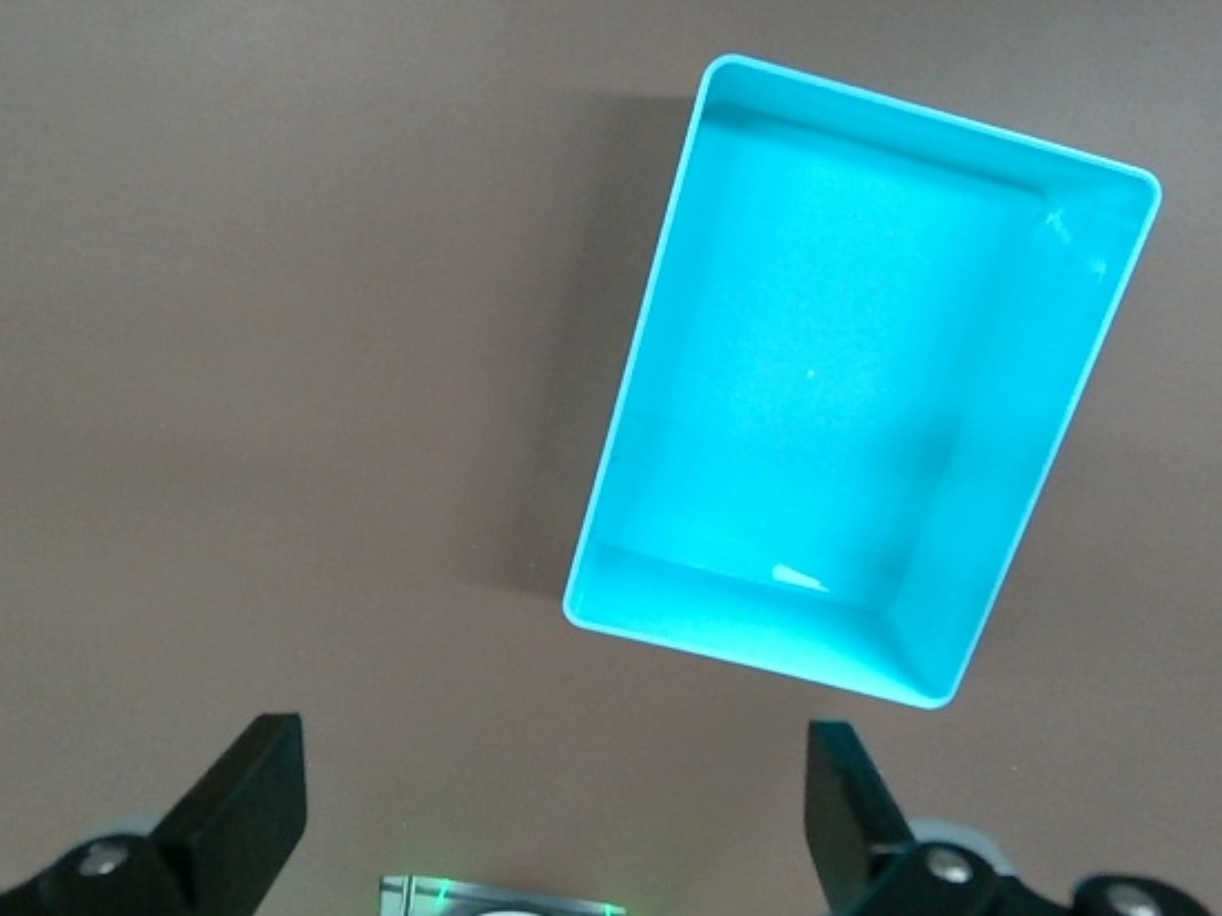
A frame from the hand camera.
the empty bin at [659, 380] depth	560 millimeters
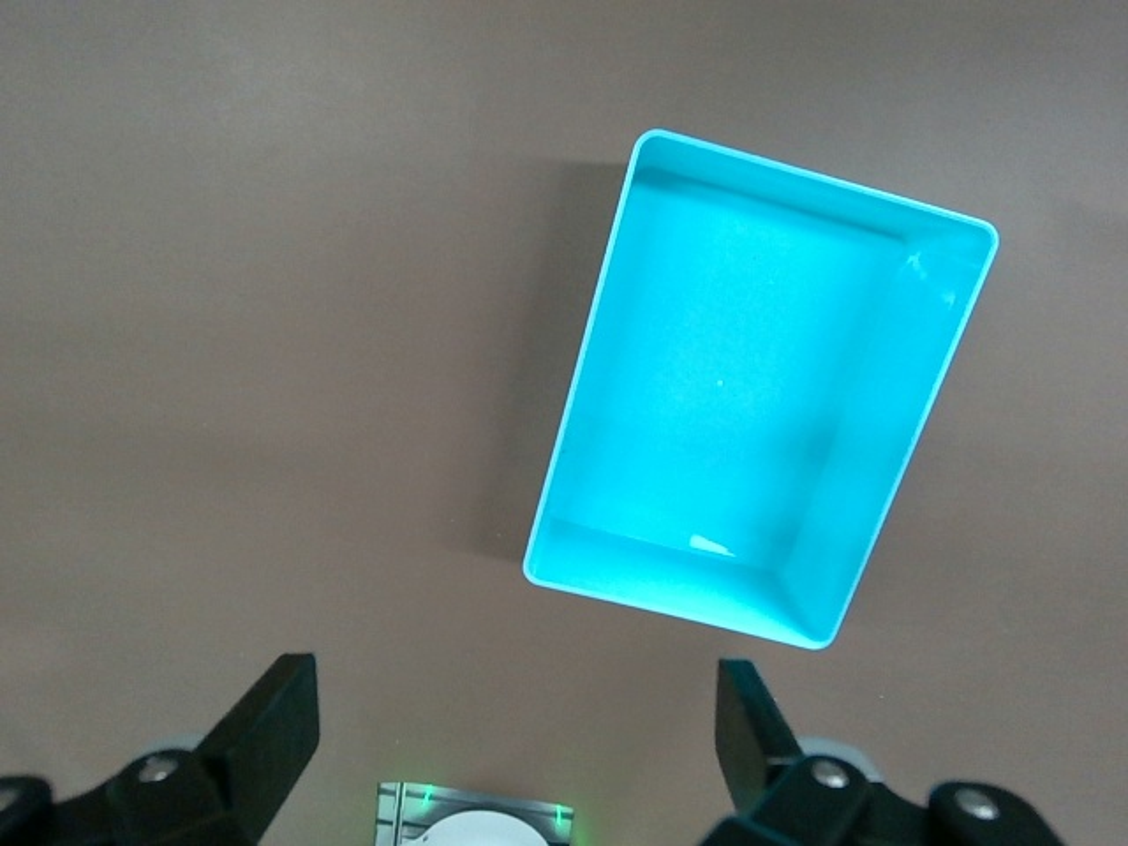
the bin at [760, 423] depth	565 millimeters
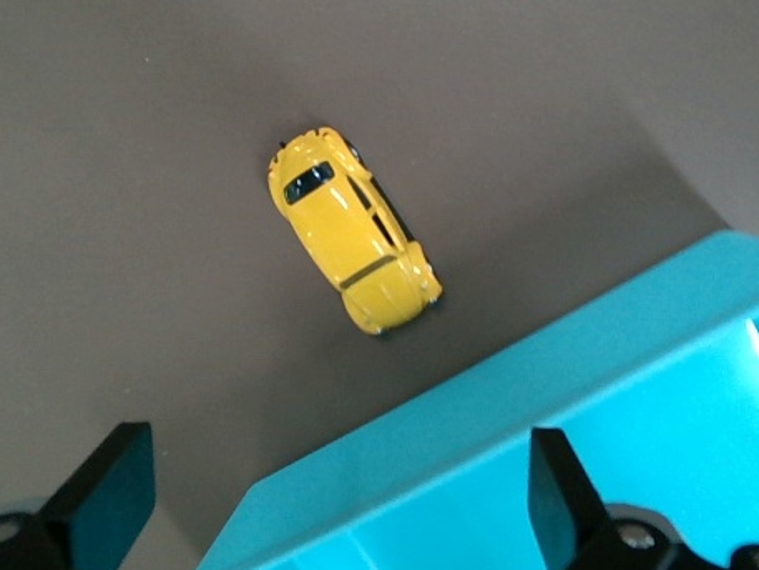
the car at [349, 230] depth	301 millimeters
